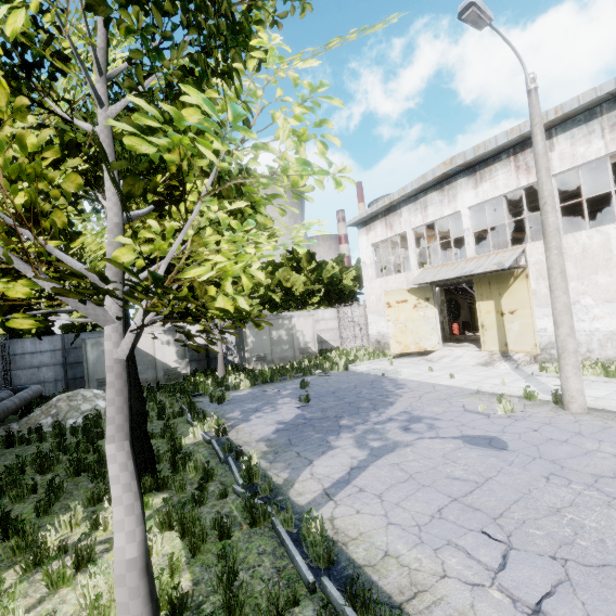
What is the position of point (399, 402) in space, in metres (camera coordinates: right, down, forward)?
(3.04, 3.16, 11.63)

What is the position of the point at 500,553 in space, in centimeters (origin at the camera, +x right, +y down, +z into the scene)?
(234, 299, 429)

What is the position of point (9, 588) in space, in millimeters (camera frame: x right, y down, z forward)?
(-3955, 3712, 4530)

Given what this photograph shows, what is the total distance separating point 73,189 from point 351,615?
16.0 feet

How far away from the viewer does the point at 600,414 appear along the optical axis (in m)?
8.71

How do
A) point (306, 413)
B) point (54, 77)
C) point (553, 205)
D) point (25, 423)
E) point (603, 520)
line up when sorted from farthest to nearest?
point (25, 423) > point (306, 413) > point (553, 205) > point (603, 520) > point (54, 77)

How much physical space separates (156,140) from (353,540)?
5.30 m

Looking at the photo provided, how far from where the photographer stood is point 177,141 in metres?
1.92

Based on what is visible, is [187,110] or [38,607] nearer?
[187,110]

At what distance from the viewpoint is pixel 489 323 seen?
17.9m

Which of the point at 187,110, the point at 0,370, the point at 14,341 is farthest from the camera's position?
the point at 14,341

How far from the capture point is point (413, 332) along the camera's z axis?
2101 cm

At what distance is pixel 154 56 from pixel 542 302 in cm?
1756

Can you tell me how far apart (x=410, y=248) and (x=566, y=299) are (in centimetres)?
1361

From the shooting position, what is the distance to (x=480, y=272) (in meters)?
16.7

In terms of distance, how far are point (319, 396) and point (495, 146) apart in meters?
13.9

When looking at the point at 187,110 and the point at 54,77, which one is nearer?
the point at 187,110

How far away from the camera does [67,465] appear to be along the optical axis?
8.23 m

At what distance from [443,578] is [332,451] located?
415 cm

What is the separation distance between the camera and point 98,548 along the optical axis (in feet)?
17.1

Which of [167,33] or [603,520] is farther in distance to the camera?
[603,520]

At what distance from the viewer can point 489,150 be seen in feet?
54.2

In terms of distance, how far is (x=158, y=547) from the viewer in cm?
486
